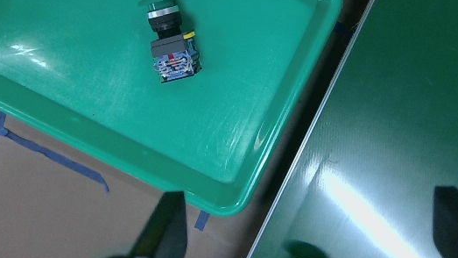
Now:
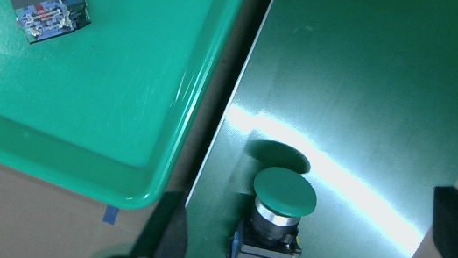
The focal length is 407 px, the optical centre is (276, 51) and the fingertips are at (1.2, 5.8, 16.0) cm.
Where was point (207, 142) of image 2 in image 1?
[283, 172]
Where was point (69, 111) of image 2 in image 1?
[179, 135]
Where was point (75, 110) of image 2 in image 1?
[184, 135]
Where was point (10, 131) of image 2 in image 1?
[136, 149]
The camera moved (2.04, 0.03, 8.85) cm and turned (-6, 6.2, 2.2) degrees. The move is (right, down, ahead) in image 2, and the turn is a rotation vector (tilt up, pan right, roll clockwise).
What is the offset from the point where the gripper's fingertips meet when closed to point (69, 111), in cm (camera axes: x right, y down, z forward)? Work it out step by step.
Match in image 1: (179, 135)
Lens distortion: small
With the camera's turn undone = (179, 135) rotated by (6, -6.2, -2.2) degrees = (136, 98)
Disparity in x = 136 - 69 = 67 px
Pixels from centre = 136 - 276 = -140 px
Depth = (focal length * move right - pixels from centre * move ahead) / disparity = (407 * 2.04 - (-140) * 8.85) / 67 = (830.28 - (-1239)) / 67 = 2069.28 / 67 = 30.9 cm
Right of the camera = (x - centre x) * depth / focal length = (69 - 276) * 30.9 / 407 = -15.7 cm
Down from the camera = (y - centre y) * depth / focal length = (111 - 51) * 30.9 / 407 = 4.6 cm
From the fingertips = (right, down, depth) - fingertips = (-15.7, 4.6, 30.9) - (1.2, 5.8, 16.0) = (-16.9, -1.2, 14.9) cm
If I closed now, would that point be between the fingertips? no
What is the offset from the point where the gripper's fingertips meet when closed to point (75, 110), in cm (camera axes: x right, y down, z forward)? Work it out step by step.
Match in image 1: (184, 135)
Lens distortion: small
With the camera's turn undone = (184, 135) rotated by (6, -6.2, -2.2) degrees = (141, 98)
Disparity in x = 141 - 75 = 66 px
Pixels from centre = 141 - 276 = -135 px
Depth = (focal length * move right - pixels from centre * move ahead) / disparity = (407 * 2.04 - (-135) * 8.85) / 66 = (830.28 - (-1194.75)) / 66 = 2025.03 / 66 = 30.7 cm
Right of the camera = (x - centre x) * depth / focal length = (75 - 276) * 30.7 / 407 = -15.2 cm
Down from the camera = (y - centre y) * depth / focal length = (110 - 51) * 30.7 / 407 = 4.5 cm
From the fingertips = (right, down, depth) - fingertips = (-15.2, 4.5, 30.7) - (1.2, 5.8, 16.0) = (-16.4, -1.3, 14.7) cm
If I closed now, would that point be between the fingertips? no
